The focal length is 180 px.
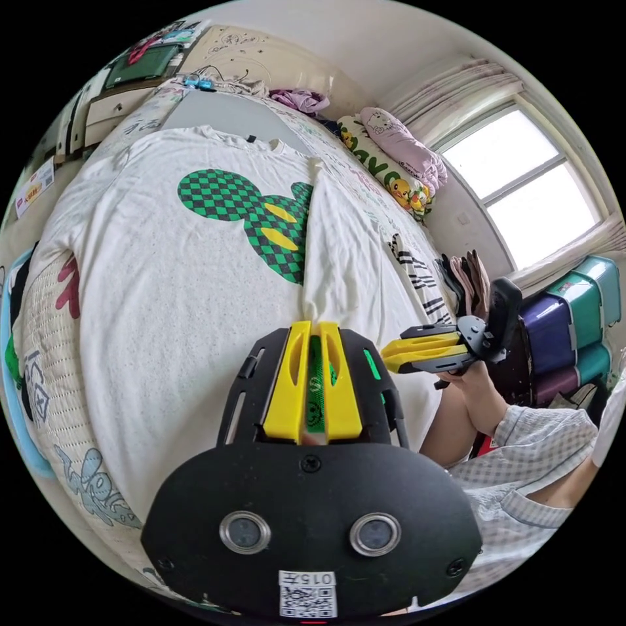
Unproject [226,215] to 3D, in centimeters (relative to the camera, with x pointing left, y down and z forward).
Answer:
(11.0, -12.5, 20.0)

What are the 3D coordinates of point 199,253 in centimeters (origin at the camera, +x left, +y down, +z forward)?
(11.7, -6.2, 16.4)

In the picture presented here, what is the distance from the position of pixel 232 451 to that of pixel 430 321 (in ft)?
1.674

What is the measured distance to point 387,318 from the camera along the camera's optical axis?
1.010 feet

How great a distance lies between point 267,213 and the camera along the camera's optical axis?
0.797 feet

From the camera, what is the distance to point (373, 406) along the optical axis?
66 millimetres

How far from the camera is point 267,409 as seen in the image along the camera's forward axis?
68mm

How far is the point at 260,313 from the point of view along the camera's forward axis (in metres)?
0.179

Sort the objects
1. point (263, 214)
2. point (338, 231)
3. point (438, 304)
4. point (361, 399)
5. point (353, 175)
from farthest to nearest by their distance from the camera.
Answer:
point (353, 175), point (438, 304), point (338, 231), point (263, 214), point (361, 399)

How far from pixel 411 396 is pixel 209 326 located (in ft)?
1.060

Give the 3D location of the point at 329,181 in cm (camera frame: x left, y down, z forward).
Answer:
(-4.0, -33.8, 40.0)

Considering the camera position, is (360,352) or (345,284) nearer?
(360,352)

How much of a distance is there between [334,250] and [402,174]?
3.964ft

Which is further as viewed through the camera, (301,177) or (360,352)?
(301,177)

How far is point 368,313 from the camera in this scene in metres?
0.277

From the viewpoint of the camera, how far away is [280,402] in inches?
2.73

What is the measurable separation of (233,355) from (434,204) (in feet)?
6.616

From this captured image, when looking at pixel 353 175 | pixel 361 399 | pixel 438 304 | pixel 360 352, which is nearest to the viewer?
pixel 361 399

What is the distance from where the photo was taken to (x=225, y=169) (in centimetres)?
23.3

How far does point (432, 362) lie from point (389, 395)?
13.5cm

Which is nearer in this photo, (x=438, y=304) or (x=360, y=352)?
(x=360, y=352)

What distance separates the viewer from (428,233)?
4.525 feet

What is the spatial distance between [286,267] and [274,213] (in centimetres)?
10.2
